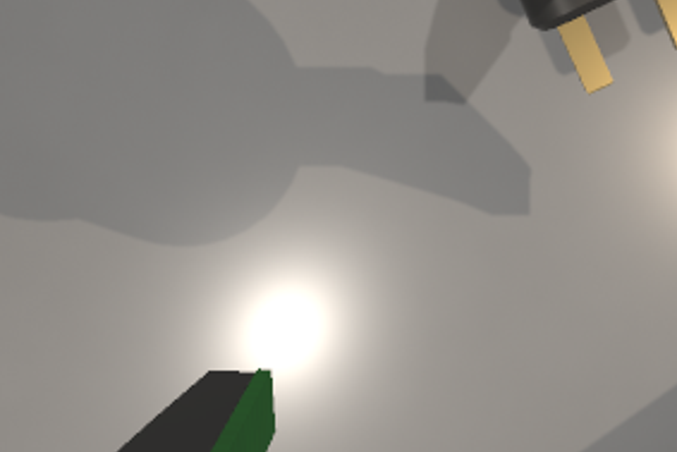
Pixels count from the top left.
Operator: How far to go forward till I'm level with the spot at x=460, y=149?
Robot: 7.6 centimetres
